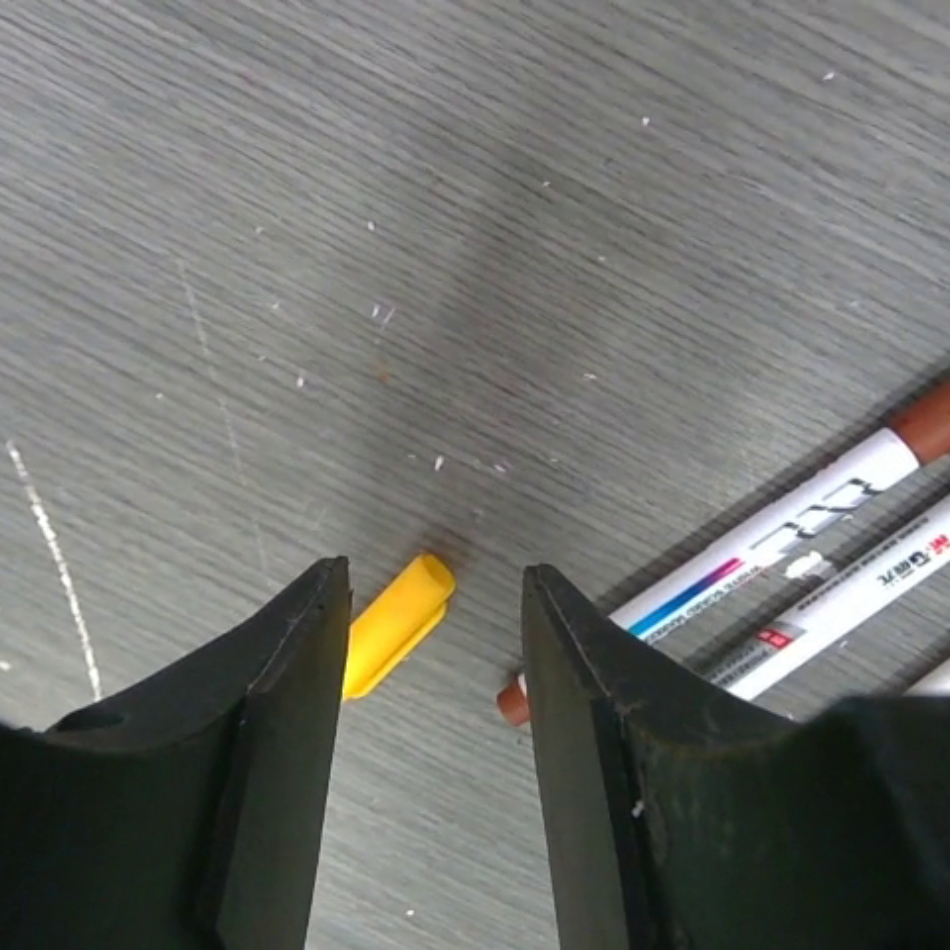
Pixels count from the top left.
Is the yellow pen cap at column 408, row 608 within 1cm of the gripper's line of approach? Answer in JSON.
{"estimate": false}
